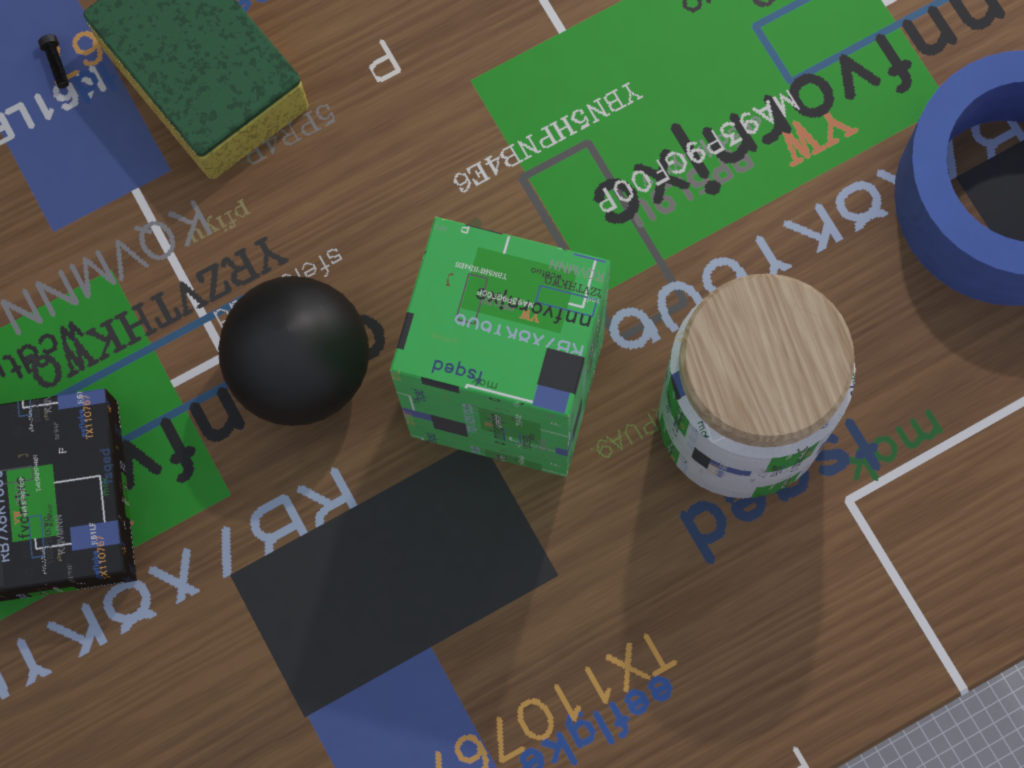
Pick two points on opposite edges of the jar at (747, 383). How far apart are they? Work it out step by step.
Actual size: about 7.4 cm
Opposite edges: (668, 364), (846, 408)
Size in the image = sqrt((846 - 668)^2 + (408 - 364)^2) = 183 px
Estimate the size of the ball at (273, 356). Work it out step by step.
Actual size: about 6.4 cm
Opposite edges: (222, 372), (364, 329)
Size in the image = sqrt((364 - 222)^2 + (372 - 329)^2) = 148 px
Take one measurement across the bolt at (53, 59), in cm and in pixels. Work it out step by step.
Actual size: about 2.7 cm
Opposite edges: (45, 35), (63, 87)
Size in the image = sqrt((63 - 45)^2 + (87 - 35)^2) = 55 px
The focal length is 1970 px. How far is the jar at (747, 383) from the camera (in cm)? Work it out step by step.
Depth = focal length * actual size / size in the image = 1970 * 7.4 / 183 = 79.7 cm
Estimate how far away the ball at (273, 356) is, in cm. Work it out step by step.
Depth = focal length * actual size / size in the image = 1970 * 6.4 / 148 = 85.2 cm
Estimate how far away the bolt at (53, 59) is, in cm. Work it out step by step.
Depth = focal length * actual size / size in the image = 1970 * 2.7 / 55 = 96.7 cm
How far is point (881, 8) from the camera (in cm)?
94.4
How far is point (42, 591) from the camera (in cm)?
87.4
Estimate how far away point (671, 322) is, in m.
0.909
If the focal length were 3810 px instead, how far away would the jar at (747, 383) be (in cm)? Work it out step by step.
Depth = focal length * actual size / size in the image = 3810 * 7.4 / 183 = 154.1 cm
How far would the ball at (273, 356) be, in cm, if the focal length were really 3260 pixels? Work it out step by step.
Depth = focal length * actual size / size in the image = 3260 * 6.4 / 148 = 141.0 cm
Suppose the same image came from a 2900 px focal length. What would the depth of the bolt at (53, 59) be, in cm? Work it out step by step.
Depth = focal length * actual size / size in the image = 2900 * 2.7 / 55 = 142.4 cm
